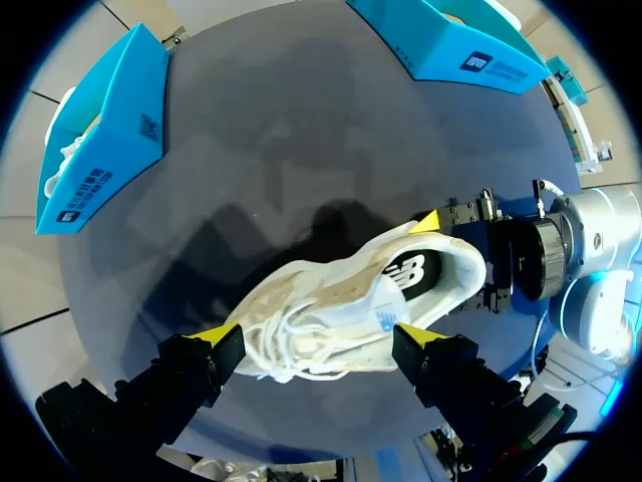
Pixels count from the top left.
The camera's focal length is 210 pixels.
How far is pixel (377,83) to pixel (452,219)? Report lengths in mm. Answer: 223
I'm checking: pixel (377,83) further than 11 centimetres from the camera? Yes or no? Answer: Yes
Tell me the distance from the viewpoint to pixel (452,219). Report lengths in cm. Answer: 18.4
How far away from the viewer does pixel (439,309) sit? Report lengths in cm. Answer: 16.7
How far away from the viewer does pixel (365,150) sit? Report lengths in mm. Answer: 242
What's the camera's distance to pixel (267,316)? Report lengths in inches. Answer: 7.1
